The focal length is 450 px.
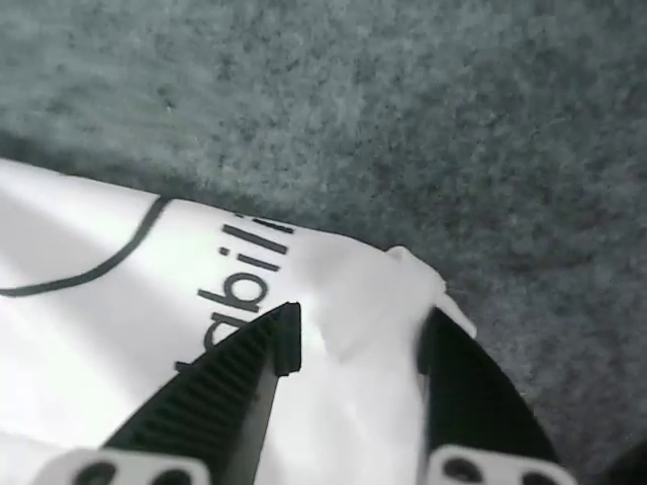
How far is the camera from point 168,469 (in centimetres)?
7.1

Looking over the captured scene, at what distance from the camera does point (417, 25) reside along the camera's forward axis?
4.61 inches

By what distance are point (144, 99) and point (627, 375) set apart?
17.2 centimetres

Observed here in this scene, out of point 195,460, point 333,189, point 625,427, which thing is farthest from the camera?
point 625,427

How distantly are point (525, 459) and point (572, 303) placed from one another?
81mm

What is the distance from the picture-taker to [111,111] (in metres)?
0.124

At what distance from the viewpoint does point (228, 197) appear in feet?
0.432

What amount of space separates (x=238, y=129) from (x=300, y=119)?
0.058ft

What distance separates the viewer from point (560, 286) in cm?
14.1

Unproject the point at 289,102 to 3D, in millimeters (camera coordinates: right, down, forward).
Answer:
(-12, -38, 124)

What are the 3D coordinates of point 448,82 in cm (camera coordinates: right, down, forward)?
(3.1, -4.3, 12.1)

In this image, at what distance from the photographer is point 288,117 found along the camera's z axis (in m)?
0.125

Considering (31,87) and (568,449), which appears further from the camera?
(568,449)

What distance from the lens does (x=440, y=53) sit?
119 mm

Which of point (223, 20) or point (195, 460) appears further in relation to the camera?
point (223, 20)

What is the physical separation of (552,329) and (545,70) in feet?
0.258

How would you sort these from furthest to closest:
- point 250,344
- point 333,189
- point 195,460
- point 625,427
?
point 625,427 > point 333,189 > point 250,344 > point 195,460

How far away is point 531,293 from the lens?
5.58 inches

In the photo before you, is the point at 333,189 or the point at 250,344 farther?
the point at 333,189

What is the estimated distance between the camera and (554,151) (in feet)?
0.418

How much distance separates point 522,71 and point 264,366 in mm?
100

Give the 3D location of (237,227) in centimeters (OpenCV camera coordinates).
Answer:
(-2.7, -0.4, 12.8)

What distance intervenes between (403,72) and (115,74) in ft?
0.250
